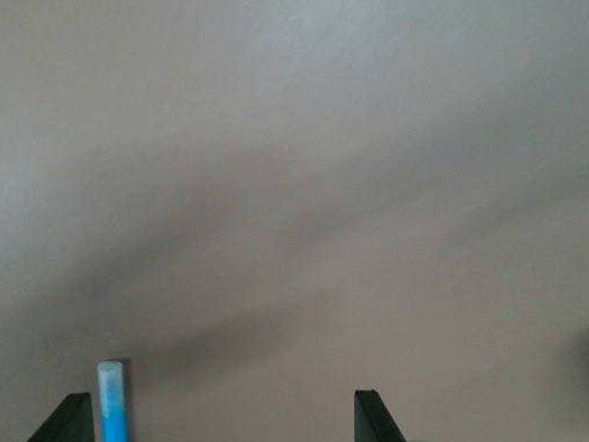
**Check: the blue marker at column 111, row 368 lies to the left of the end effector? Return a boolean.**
true

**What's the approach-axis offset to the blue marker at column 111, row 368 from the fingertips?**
I'd say 13.5 centimetres.

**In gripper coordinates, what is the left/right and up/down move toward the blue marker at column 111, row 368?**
You'd move 8.5 centimetres left and 4.5 centimetres down.

